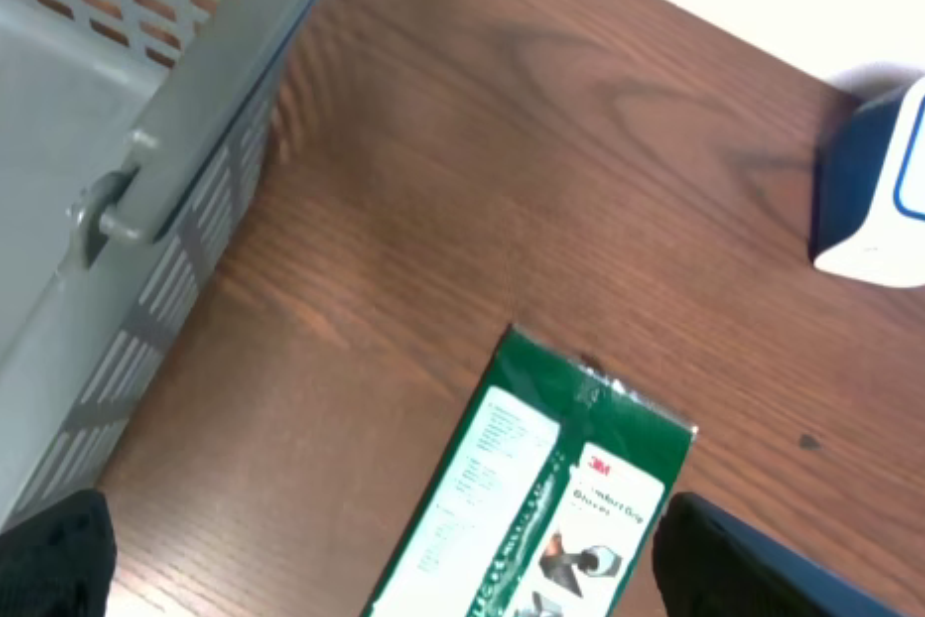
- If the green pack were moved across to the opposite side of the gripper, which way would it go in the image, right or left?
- left
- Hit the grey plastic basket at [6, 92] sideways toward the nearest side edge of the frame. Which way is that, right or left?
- left
